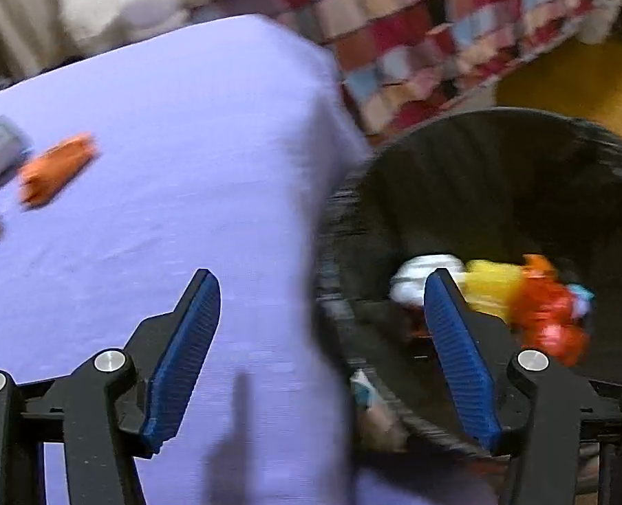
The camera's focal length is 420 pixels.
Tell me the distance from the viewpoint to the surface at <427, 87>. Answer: Roughly 26 in
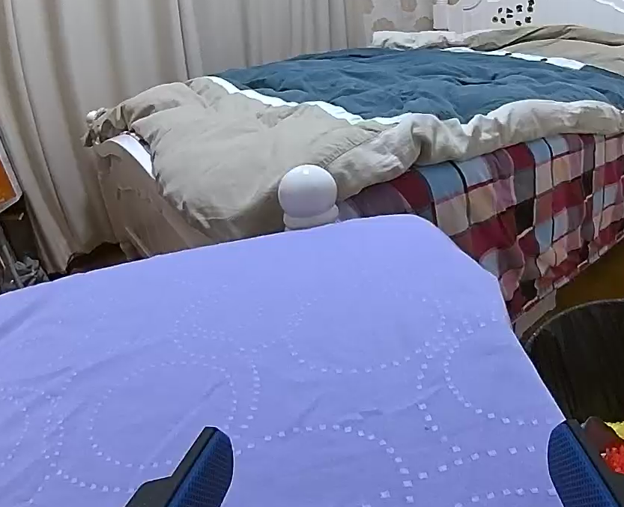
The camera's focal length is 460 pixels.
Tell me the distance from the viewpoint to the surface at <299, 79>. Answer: Roughly 43 in
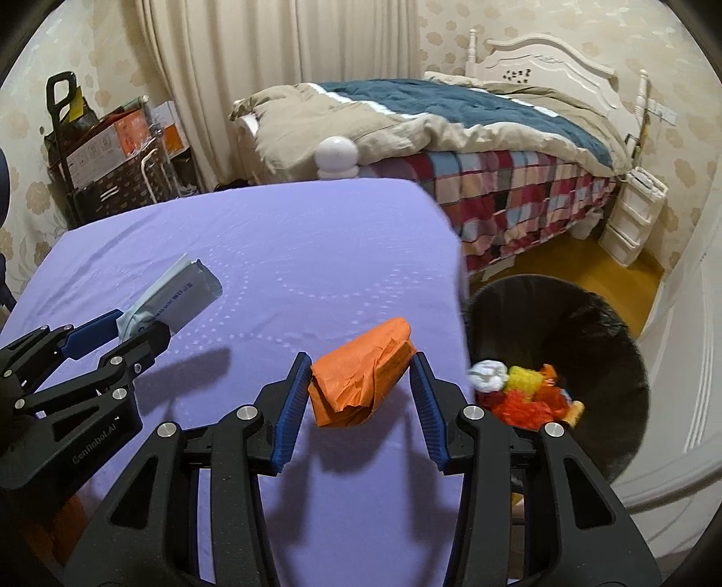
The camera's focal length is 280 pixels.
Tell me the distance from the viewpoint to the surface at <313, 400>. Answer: Roughly 4 in
